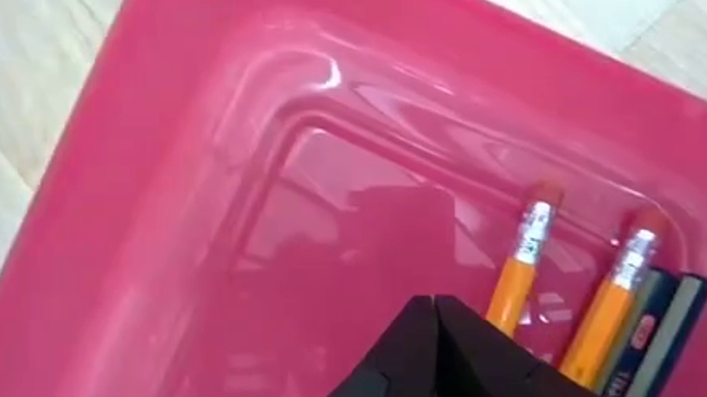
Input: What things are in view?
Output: A pink tray, two yellow-orange pencils with erasers, two dark pencil-like sticks, and part of a black gripper.
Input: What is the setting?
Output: A shiny pink tray sits on a pale, light-coloured surface.
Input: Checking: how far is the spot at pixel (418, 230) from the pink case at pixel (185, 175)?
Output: About 65 millimetres, straight-line.
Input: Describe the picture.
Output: A close view into a glossy pink tray shows two yellow-orange pencils with pinkish erasers beside two dark sticks at the right, with a black gripper at the bottom edge.
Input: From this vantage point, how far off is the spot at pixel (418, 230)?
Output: Roughly 129 millimetres from the viewpoint.
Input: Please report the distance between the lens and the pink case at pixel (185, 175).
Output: Close to 144 millimetres.
